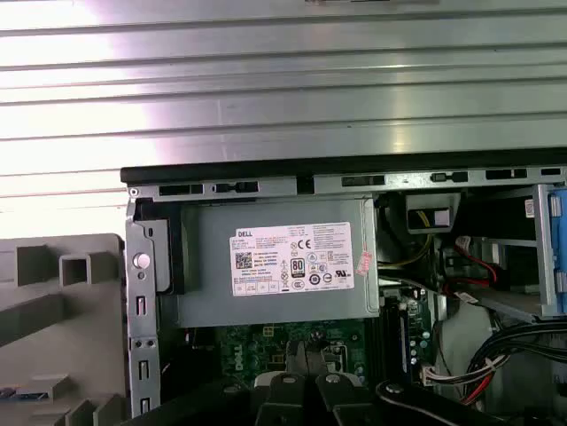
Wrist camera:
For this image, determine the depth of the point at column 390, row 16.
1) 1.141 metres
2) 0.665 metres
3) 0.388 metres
3
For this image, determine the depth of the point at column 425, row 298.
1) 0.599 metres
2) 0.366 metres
2
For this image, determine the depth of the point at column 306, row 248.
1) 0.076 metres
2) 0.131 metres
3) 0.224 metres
3
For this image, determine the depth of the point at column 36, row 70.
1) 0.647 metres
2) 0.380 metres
2
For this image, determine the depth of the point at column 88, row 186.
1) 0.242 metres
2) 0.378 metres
2
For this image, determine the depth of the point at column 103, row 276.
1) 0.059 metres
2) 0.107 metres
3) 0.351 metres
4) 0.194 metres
3
